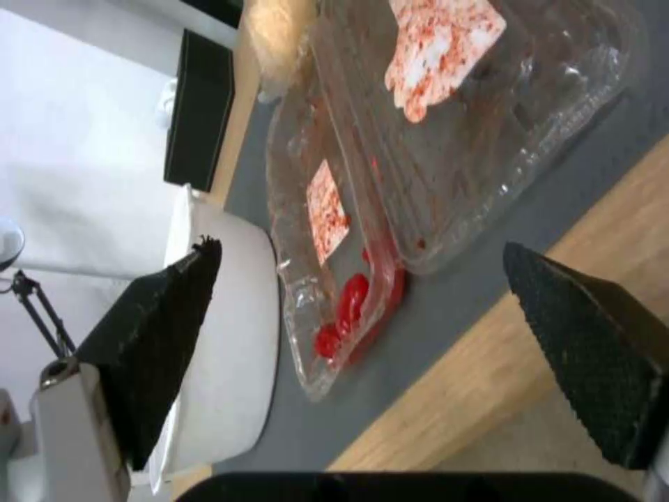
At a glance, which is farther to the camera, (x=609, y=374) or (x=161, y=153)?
(x=161, y=153)

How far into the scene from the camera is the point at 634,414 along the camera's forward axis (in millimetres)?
69

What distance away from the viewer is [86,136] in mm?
736

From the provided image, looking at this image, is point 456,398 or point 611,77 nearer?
point 611,77

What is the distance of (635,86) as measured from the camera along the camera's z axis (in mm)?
116

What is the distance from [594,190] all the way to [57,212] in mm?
1058

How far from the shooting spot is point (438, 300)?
181 mm

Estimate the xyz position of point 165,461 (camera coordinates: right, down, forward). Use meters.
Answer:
(-0.138, 0.130, 0.277)

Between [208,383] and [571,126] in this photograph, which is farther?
[208,383]

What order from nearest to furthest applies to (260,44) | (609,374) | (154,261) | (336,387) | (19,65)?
1. (609,374)
2. (336,387)
3. (260,44)
4. (19,65)
5. (154,261)

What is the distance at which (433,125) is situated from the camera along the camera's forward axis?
0.169 m

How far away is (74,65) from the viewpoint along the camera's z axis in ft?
2.131

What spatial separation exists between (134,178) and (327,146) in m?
0.740

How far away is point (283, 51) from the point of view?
0.307 meters

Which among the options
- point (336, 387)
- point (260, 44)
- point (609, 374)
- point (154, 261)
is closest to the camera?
point (609, 374)

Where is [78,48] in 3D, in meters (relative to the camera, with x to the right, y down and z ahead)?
(-0.481, -0.286, 0.636)

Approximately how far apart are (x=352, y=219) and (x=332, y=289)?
0.038 m

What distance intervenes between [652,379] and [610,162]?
0.255ft

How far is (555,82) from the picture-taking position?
13.2 centimetres

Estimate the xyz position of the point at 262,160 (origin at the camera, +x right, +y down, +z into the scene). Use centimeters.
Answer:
(-9.2, -8.7, 43.6)

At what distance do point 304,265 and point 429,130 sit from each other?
11.5 cm

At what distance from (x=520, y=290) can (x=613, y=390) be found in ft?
0.128

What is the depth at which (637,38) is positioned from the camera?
116mm
